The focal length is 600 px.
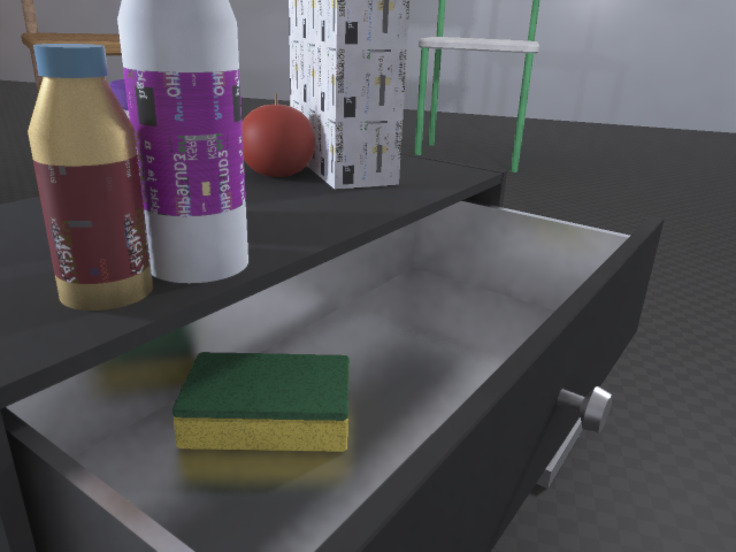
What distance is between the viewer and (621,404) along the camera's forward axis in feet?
3.04

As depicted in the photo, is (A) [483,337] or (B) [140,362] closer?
(B) [140,362]

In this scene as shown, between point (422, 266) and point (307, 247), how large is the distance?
1.013 ft

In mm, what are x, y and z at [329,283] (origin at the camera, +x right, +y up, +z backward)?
(-37, -7, -572)

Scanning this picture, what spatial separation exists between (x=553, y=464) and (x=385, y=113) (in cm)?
49.6

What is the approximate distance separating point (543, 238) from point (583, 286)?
215 mm

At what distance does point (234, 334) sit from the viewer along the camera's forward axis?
1.582 ft

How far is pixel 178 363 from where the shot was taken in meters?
0.44

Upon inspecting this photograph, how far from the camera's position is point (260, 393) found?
40.5 cm

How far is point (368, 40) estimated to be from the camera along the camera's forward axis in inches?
19.45

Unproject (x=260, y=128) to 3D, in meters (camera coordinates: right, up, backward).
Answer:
(-0.095, 0.130, -0.527)

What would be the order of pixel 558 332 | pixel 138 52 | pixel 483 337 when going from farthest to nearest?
pixel 483 337 > pixel 558 332 > pixel 138 52

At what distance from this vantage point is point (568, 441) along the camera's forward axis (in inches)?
31.46

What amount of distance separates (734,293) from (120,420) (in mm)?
1345

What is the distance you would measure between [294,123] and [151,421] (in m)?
0.28

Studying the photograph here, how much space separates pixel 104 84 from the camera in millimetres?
285

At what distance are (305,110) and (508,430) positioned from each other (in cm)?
40.3

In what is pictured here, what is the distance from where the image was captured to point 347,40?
48.8cm

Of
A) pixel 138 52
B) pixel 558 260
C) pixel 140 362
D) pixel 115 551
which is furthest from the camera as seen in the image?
pixel 558 260

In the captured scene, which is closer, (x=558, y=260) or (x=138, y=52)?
(x=138, y=52)

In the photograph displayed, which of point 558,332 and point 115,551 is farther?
point 558,332

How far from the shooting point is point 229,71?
0.31m

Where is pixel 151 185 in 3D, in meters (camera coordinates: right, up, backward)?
(-0.117, 0.049, -0.324)
